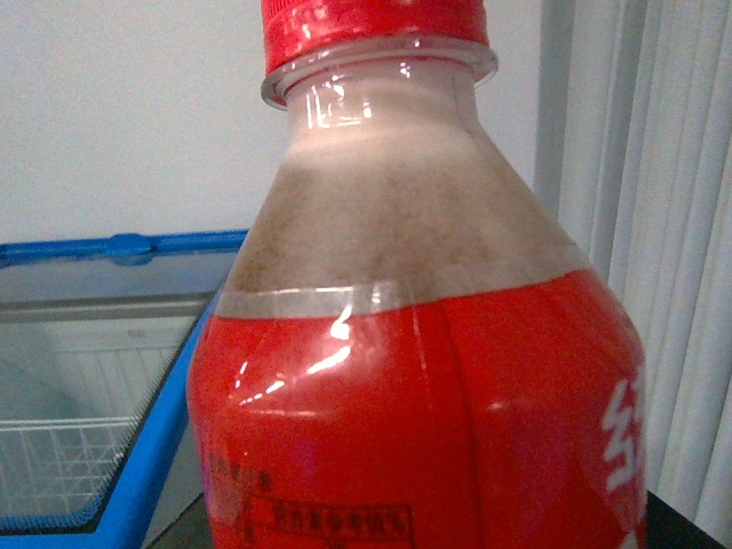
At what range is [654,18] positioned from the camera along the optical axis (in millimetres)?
480

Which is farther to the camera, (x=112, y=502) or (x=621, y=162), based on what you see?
(x=621, y=162)

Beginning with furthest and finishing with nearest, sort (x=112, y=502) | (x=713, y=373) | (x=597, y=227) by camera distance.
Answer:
(x=597, y=227)
(x=713, y=373)
(x=112, y=502)

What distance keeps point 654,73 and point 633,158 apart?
0.10m

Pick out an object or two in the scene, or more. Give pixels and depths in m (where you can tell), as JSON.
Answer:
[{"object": "white curtain", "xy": [675, 229], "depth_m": 0.465}, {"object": "drink", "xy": [412, 379]}, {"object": "red cap", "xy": [372, 25]}]

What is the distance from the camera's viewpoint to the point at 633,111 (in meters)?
0.54

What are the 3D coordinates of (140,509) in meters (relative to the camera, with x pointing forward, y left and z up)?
(0.321, 0.161, -0.164)

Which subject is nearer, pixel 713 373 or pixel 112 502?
pixel 112 502

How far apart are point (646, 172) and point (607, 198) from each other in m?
0.08

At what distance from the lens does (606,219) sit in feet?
1.95

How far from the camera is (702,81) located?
1.371 feet

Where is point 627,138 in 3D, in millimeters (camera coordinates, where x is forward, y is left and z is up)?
(557, -322, 174)

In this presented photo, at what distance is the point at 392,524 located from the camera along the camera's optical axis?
0.06m

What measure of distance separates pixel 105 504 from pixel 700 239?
0.56 m

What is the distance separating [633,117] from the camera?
544 mm

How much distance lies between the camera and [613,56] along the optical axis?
21.23 inches

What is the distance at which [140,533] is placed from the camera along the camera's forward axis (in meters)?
0.31

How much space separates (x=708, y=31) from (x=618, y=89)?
142 mm
